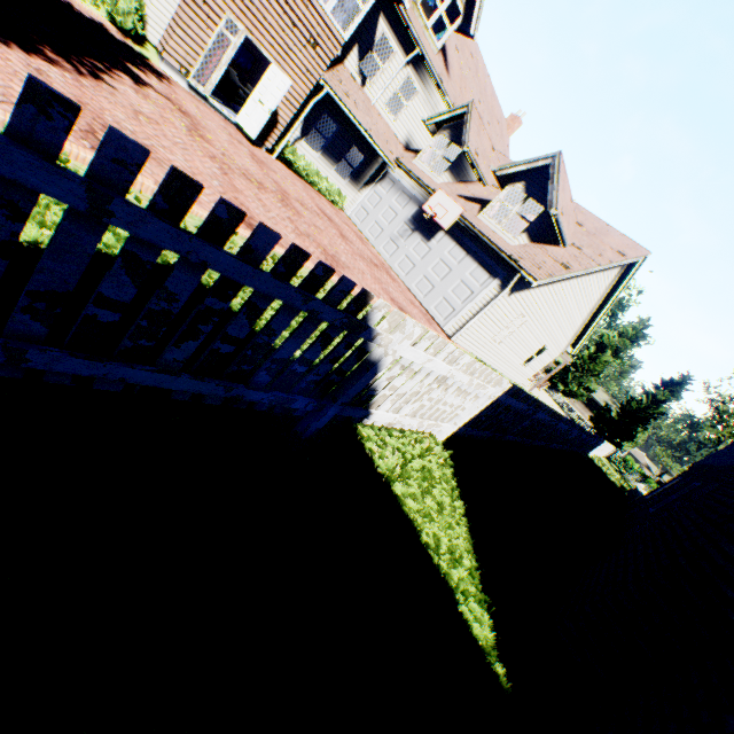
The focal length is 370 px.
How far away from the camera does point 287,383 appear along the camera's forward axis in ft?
8.87

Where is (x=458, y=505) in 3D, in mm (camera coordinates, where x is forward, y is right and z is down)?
(4258, 1058, 1603)

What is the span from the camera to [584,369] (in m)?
44.6

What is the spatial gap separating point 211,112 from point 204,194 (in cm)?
823

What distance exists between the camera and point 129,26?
10.6m

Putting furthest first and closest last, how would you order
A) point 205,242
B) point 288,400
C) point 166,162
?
1. point 166,162
2. point 288,400
3. point 205,242

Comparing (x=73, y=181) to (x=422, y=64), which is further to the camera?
(x=422, y=64)

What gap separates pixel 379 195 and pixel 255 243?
708 inches

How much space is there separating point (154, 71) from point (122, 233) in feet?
33.3

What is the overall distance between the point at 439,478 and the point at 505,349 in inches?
545

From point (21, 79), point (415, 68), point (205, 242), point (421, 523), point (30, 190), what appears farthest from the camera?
point (415, 68)

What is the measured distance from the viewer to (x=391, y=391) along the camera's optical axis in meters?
3.62

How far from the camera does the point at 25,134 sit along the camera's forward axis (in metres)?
1.12

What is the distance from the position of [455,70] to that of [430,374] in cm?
2075

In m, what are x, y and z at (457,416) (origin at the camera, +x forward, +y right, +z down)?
(5.22, 1.28, 0.71)

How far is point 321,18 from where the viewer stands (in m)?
12.1

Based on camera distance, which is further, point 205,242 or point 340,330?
point 340,330

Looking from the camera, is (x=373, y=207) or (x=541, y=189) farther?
(x=373, y=207)

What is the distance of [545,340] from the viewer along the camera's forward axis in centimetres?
1841

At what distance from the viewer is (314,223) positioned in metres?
11.3

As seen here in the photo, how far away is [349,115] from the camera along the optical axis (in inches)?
570

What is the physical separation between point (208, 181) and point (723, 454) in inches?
763

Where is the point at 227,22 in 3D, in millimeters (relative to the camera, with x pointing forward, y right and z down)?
(11469, -4355, -10770)
